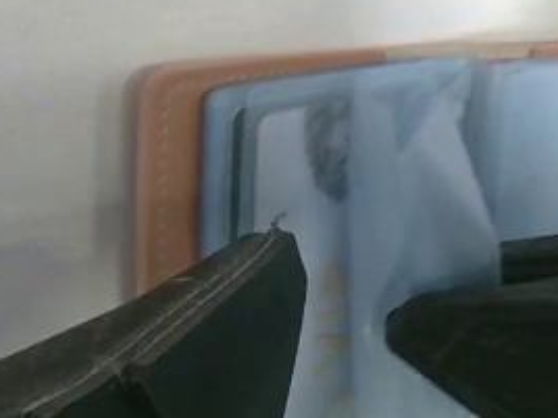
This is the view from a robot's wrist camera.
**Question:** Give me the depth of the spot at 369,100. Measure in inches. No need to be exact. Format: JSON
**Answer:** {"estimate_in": 8}

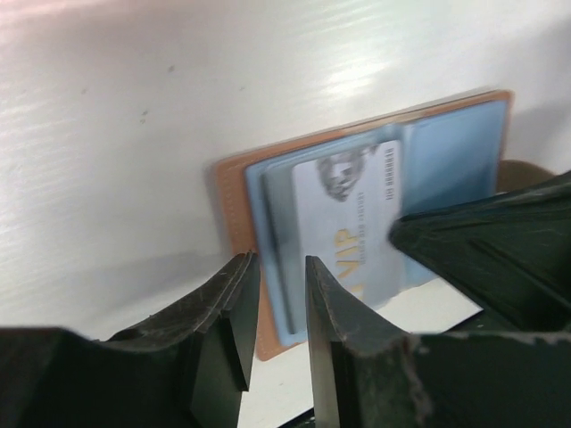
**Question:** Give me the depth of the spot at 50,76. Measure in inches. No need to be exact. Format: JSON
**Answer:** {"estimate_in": 5}

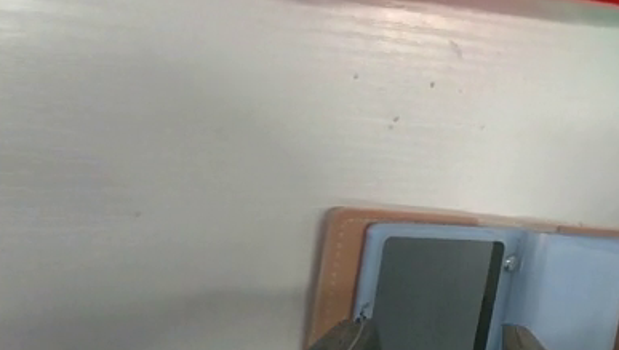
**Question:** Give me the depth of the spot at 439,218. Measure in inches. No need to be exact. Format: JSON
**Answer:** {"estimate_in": 9}

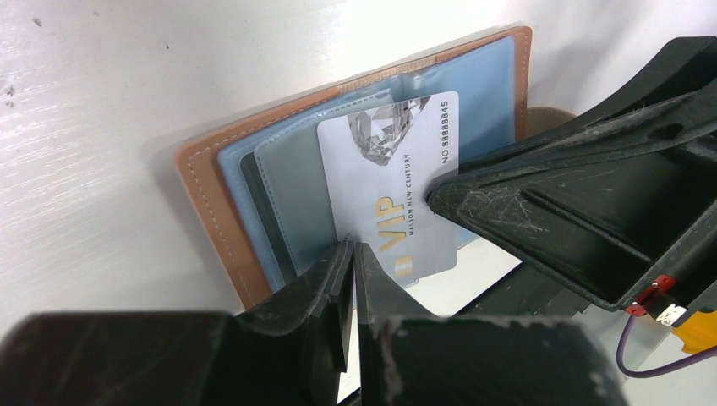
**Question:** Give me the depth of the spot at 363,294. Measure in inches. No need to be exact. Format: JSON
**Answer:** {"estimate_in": 3}

